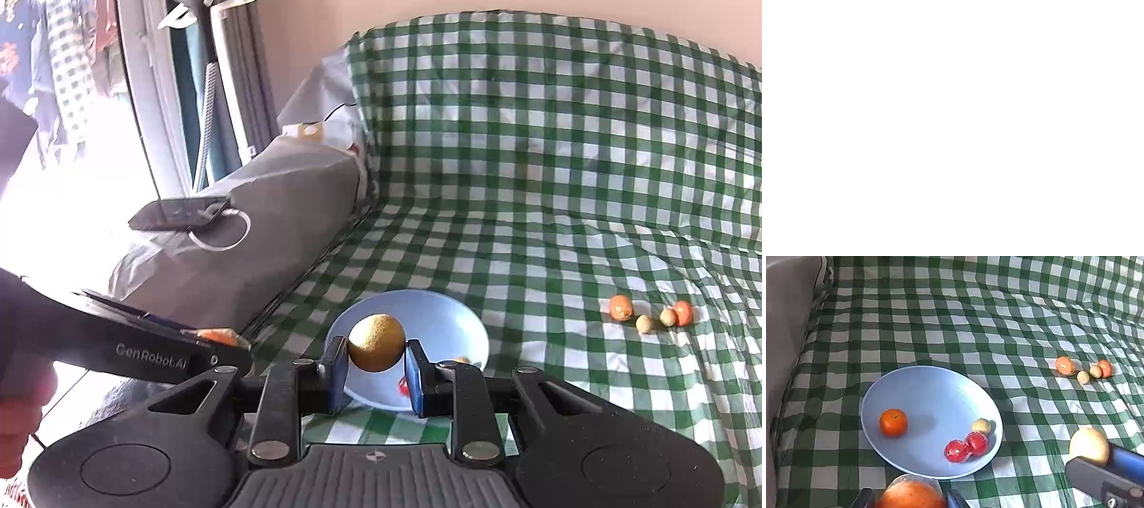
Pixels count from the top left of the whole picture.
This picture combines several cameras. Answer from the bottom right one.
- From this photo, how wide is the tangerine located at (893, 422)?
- 3.9 cm.
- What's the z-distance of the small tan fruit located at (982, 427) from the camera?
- 41.4 cm.
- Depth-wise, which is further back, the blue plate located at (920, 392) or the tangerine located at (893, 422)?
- The blue plate.
